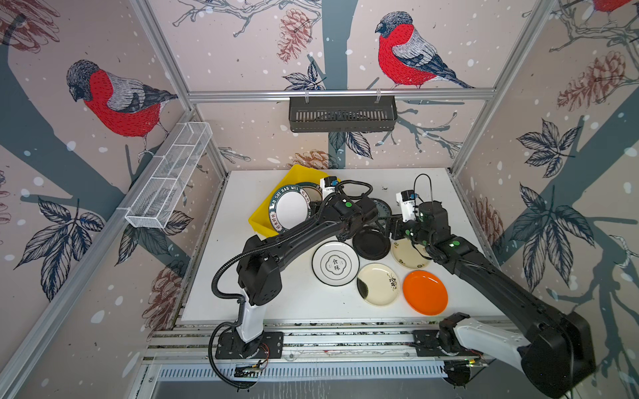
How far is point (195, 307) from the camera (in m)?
0.829
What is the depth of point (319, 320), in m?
0.814
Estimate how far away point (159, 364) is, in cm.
72.3
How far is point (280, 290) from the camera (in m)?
0.527
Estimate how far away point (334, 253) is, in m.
0.945
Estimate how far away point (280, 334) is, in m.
0.759
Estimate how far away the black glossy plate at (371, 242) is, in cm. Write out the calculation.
Actual size ~ 15.2 cm
Endpoints: (352, 242), (390, 242)
Size in pixels = 390 - 352 = 38 px
Focal length ~ 240 px
Depth = focal length * actual size / size in pixels = 240 * 15.2 / 38 = 96.0 cm
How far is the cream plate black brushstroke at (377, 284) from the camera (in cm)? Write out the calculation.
Actual size ~ 15.8 cm
Endpoints: (358, 293), (396, 274)
Size in pixels = sqrt((396 - 358)**2 + (293 - 274)**2) = 42 px
Depth = focal length * actual size / size in pixels = 240 * 15.8 / 42 = 90.3 cm
